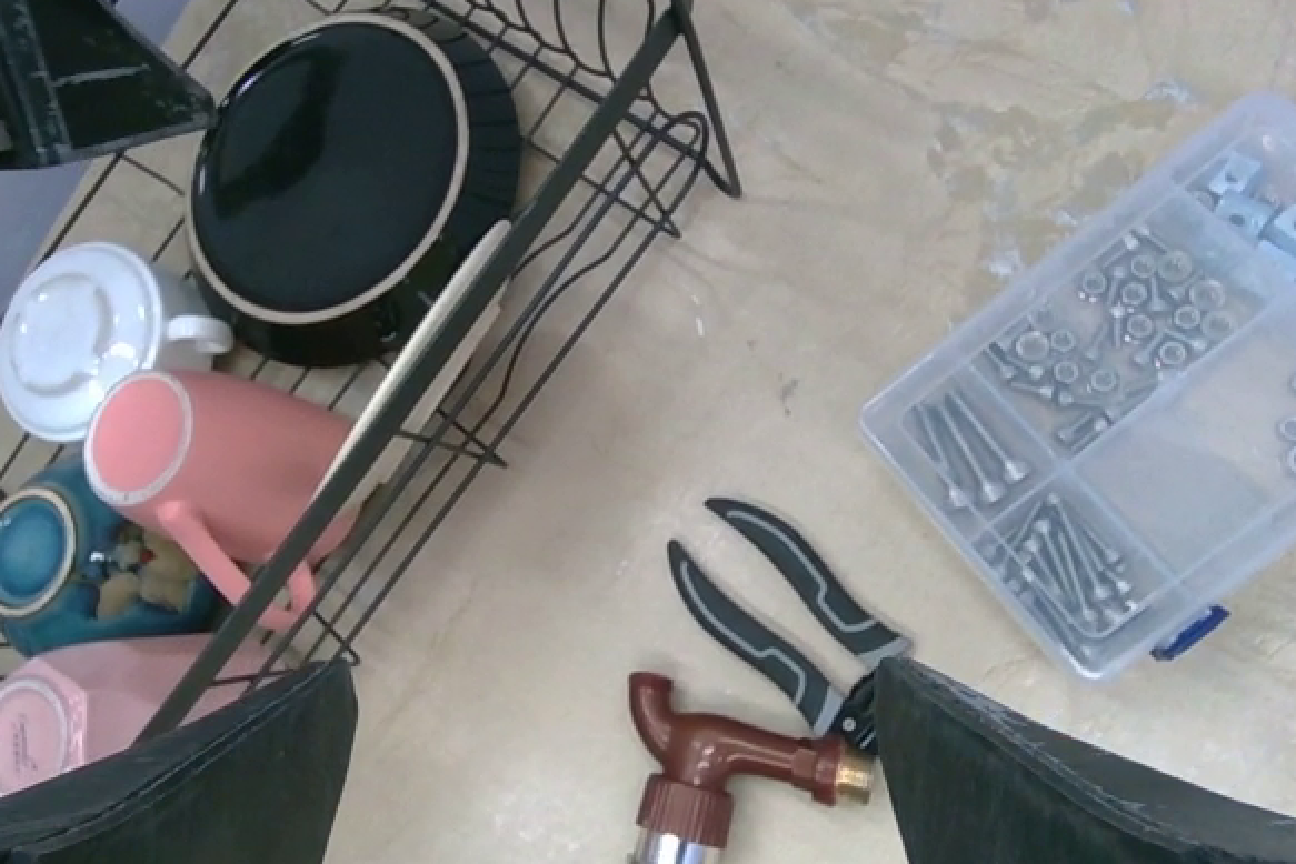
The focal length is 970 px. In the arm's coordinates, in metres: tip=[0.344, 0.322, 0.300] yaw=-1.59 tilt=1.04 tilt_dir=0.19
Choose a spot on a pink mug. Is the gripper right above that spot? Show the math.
Pink mug: at (207, 454)
Where the gripper would land: (830, 684)
Error right in the picture ~ -0.229 m
Error up in the picture ~ 0.092 m
Picture right, in the arm's axes = (cos(yaw), sin(yaw)) = (cos(-1.59), sin(-1.59)) = (-0.019, -1.000)
Picture up, in the arm's axes = (-sin(yaw), cos(yaw)) = (1.000, -0.019)
Move = error right * picture right + error up * picture up = -0.229 * (-0.019, -1.000) + 0.092 * (1.000, -0.019) = (0.096, 0.227) m
Goal = tip + move = (0.344, 0.322) + (0.096, 0.227) = (0.440, 0.549) m
Length of the move = sqrt(0.096**2 + 0.227**2) = 0.246 m
Lined up (within 0.02 m)? 0.246 >= 0.02, so no
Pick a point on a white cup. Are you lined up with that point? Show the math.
White cup: at (103, 320)
Where the gripper would land: (830, 684)
Error right in the picture ~ -0.344 m
Error up in the picture ~ 0.181 m
Picture right, in the arm's axes = (cos(yaw), sin(yaw)) = (cos(-1.59), sin(-1.59)) = (-0.019, -1.000)
Picture up, in the arm's axes = (-sin(yaw), cos(yaw)) = (1.000, -0.019)
Move = error right * picture right + error up * picture up = -0.344 * (-0.019, -1.000) + 0.181 * (1.000, -0.019) = (0.188, 0.341) m
Goal = tip + move = (0.344, 0.322) + (0.188, 0.341) = (0.532, 0.663) m
Length of the move = sqrt(0.188**2 + 0.341**2) = 0.389 m
Lined up (within 0.02 m)? 0.389 >= 0.02, so no
